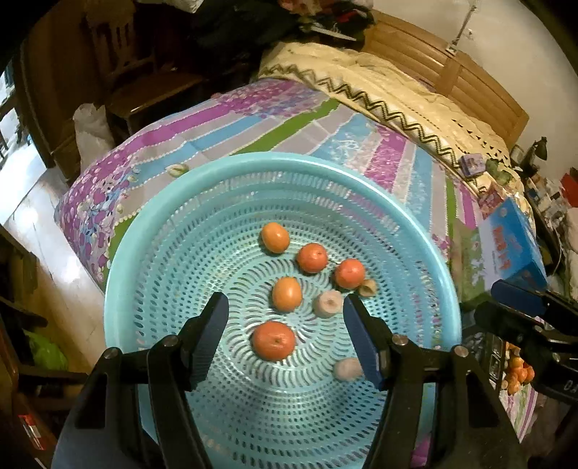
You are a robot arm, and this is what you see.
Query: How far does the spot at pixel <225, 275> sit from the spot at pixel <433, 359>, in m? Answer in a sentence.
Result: The vector from the spot at pixel <433, 359> to the spot at pixel <225, 275> has a length of 0.245 m.
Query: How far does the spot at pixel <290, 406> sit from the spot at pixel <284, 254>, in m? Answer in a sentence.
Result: The vector from the spot at pixel <284, 254> to the spot at pixel <290, 406> has a length of 0.197 m.
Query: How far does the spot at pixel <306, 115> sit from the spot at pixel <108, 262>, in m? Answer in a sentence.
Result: The vector from the spot at pixel <108, 262> to the spot at pixel <306, 115> has a length of 0.553 m.
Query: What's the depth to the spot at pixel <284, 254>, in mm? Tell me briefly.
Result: The spot at pixel <284, 254> sits 304 mm from the camera.
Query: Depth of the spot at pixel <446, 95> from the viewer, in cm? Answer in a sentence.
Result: From where the picture was taken, the spot at pixel <446, 95> is about 104.4 cm away.
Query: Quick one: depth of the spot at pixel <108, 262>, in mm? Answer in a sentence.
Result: In this image, the depth of the spot at pixel <108, 262> is roughly 236 mm.
